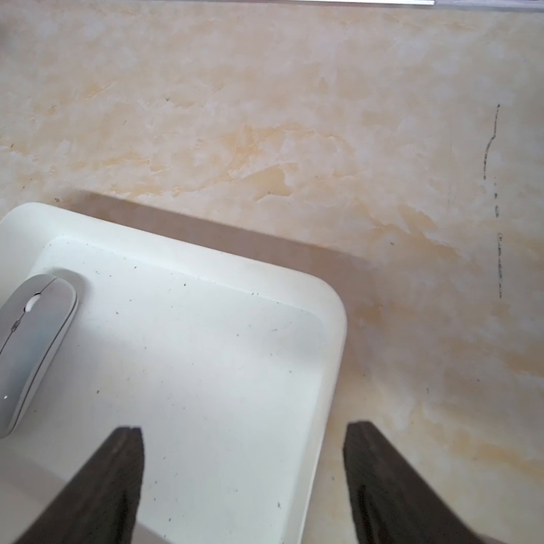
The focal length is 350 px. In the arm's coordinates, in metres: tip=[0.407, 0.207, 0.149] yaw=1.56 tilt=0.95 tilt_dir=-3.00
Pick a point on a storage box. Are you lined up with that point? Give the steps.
Storage box: at (223, 379)
Spot straight below the gripper: (280, 448)
Offset right in the picture ≈ -0.036 m
Offset up in the picture ≈ 0.039 m
Picture right, in the arm's axes = (cos(yaw), sin(yaw)) = (cos(1.56), sin(1.56)) = (0.011, 1.000)
Picture up, in the arm's axes = (-sin(yaw), cos(yaw)) = (-1.000, 0.011)
Move = offset right × picture right + offset up × picture up = -0.036 × (0.011, 1.000) + 0.039 × (-1.000, 0.011) = (-0.039, -0.036) m
New position = tip + move = (0.407, 0.207) + (-0.039, -0.036) = (0.368, 0.171) m
Distance to move = √((-0.039)² + (-0.036)²) = 0.053 m
Lined up (within 0.02 m)? 0.053 ≥ 0.02, so no
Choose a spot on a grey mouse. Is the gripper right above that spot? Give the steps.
Grey mouse: at (20, 352)
Spot straight below the gripper: (280, 448)
Offset right in the picture ≈ -0.179 m
Offset up in the picture ≈ 0.054 m
Picture right, in the arm's axes = (cos(yaw), sin(yaw)) = (cos(1.56), sin(1.56)) = (0.011, 1.000)
Picture up, in the arm's axes = (-sin(yaw), cos(yaw)) = (-1.000, 0.011)
Move = offset right × picture right + offset up × picture up = -0.179 × (0.011, 1.000) + 0.054 × (-1.000, 0.011) = (-0.056, -0.178) m
New position = tip + move = (0.407, 0.207) + (-0.056, -0.178) = (0.351, 0.029) m
Distance to move = √((-0.056)² + (-0.178)²) = 0.187 m
Lined up (within 0.02 m)? 0.187 ≥ 0.02, so no
